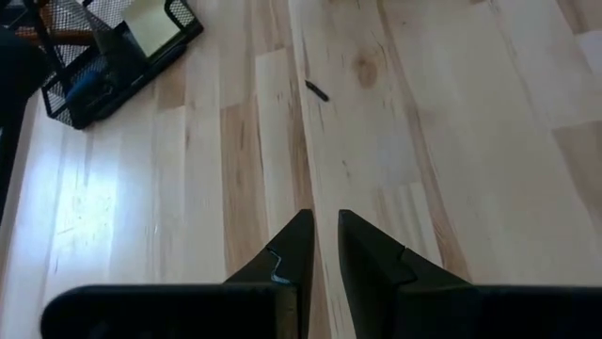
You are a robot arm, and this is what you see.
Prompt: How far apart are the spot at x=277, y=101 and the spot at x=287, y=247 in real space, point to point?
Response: It comes to 240 millimeters.

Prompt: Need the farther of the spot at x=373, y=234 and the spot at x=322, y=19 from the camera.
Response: I think the spot at x=322, y=19.

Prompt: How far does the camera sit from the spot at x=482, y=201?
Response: The spot at x=482, y=201 sits about 217 millimeters away.

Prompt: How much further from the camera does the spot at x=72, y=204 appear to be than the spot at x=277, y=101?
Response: About 50 millimeters.

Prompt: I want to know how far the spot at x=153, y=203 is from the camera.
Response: I'd say 311 millimeters.

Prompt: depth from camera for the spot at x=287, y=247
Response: Roughly 75 millimeters.

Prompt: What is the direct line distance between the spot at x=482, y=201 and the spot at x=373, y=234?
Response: I get 172 millimeters.

